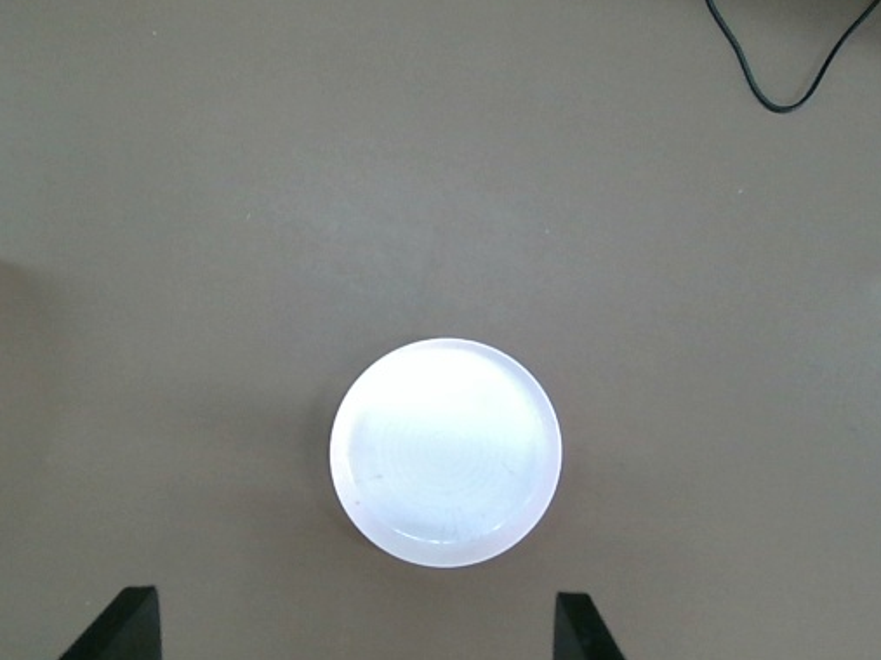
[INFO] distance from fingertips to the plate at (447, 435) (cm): 38
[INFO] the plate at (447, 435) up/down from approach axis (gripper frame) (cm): down by 4
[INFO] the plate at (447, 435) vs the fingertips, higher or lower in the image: higher
